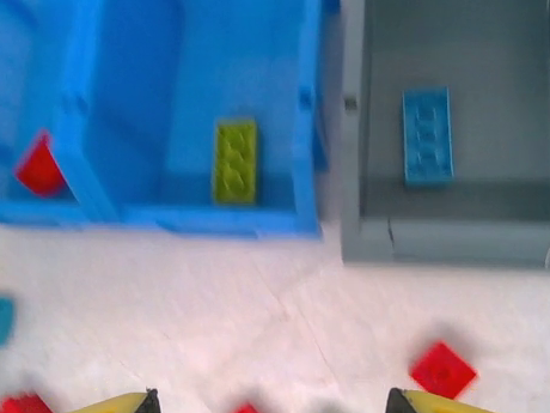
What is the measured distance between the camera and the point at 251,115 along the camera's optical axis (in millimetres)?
390

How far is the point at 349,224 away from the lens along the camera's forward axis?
11.22 inches

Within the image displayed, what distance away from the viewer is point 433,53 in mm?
370

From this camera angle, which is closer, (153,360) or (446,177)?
(446,177)

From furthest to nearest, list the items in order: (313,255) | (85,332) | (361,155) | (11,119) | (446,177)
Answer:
1. (11,119)
2. (85,332)
3. (313,255)
4. (446,177)
5. (361,155)

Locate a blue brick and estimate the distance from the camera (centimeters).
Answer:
(426,134), 33.8 centimeters

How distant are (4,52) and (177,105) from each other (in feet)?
0.54

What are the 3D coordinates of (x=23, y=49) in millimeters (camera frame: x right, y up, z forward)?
(-232, 144, 436)

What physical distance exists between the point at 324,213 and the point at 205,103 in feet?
0.46

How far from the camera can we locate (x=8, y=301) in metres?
0.39

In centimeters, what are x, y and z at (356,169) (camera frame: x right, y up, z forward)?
(4.5, 2.0, 26.2)

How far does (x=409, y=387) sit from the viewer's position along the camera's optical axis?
0.32 metres

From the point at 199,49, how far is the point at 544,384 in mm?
368

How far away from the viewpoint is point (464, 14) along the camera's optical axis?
372 millimetres

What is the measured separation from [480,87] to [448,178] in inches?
3.23

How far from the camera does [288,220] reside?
30.5 cm

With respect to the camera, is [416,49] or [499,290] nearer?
[499,290]

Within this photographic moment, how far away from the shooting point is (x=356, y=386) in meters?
0.33
